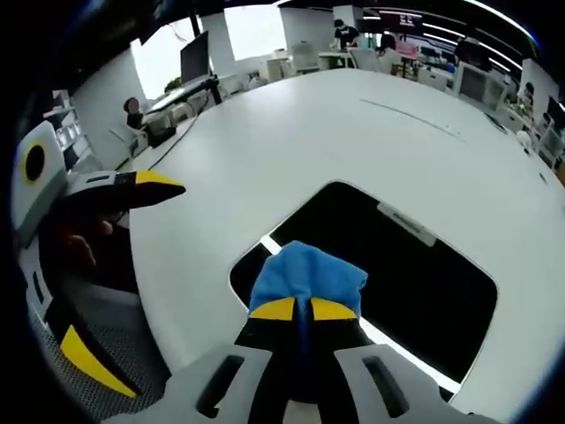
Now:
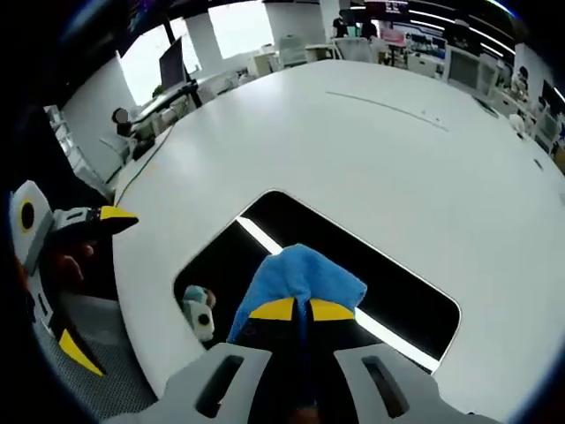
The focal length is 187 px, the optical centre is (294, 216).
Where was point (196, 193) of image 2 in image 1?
[237, 178]
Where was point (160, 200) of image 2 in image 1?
[191, 184]
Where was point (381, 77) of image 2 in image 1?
[396, 88]
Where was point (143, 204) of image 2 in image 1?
hidden
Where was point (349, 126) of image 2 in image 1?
[381, 131]
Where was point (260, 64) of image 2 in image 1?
[272, 68]
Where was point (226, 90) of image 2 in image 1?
[238, 91]
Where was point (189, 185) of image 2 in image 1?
[227, 171]
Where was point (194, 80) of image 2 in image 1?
[216, 76]
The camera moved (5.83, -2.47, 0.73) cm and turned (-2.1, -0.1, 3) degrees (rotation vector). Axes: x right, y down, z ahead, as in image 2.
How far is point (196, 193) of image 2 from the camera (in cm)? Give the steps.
Same point in image 1: (237, 178)
Lens distortion: too large to triangulate
Depth: about 23.8 cm
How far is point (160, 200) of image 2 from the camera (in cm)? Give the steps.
Same point in image 1: (191, 184)
Lens distortion: too large to triangulate
Depth: about 25.2 cm
